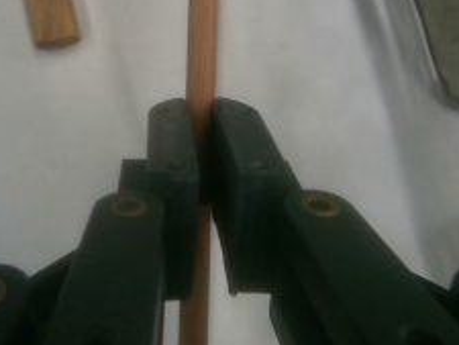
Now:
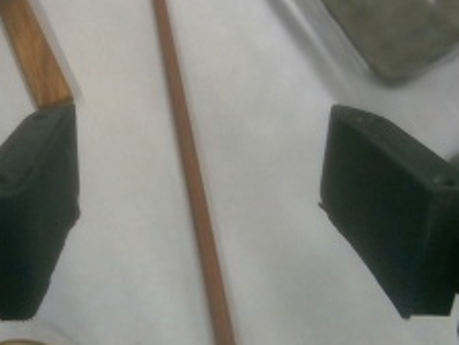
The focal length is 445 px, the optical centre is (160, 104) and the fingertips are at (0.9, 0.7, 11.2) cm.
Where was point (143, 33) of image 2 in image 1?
out of view
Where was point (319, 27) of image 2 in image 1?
[396, 14]
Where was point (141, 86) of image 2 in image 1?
[165, 40]
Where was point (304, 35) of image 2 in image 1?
[376, 21]
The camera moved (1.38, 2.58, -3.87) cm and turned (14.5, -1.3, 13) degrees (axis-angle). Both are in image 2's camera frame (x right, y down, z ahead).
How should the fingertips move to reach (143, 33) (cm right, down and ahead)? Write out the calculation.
Match in image 1: out of view, so can't triangulate
Depth ≈ 21.4 cm
Right of the camera = (x - centre x) * depth / focal length = (143 - 160) * 21.4 / 445 = -0.8 cm
Down from the camera = (y - centre y) * depth / focal length = (33 - 104) * 21.4 / 445 = -3.4 cm
From the fingertips = (right, down, depth) - fingertips = (-0.8, -3.4, 21.4) - (0.9, 0.7, 11.2) = (-1.7, -4.1, 10.2) cm
Would the fingertips close on that exact spot? no
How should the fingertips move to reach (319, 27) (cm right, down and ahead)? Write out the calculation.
Match in image 1: (396, 14)
Lens distortion: small
Without the rotation = (396, 14) rotated by (-14.5, 1.3, -13) degrees = (388, 76)
Parallax in x = 388 - 319 = 69 px
Pixels from centre = 388 - 160 = 228 px
Depth = (focal length * move right - pixels from centre * move ahead) / parallax = (445 * 1.38 - 228 * (-3.87)) / 69 = (614.1 - (-882.36)) / 69 = 1496.46 / 69 = 21.7 cm
Right of the camera = (x - centre x) * depth / focal length = (319 - 160) * 21.7 / 445 = 7.8 cm
Down from the camera = (y - centre y) * depth / focal length = (27 - 104) * 21.7 / 445 = -3.8 cm
From the fingertips = (right, down, depth) - fingertips = (7.8, -3.8, 21.7) - (0.9, 0.7, 11.2) = (6.9, -4.5, 10.5) cm
Would the fingertips close on that exact spot? no
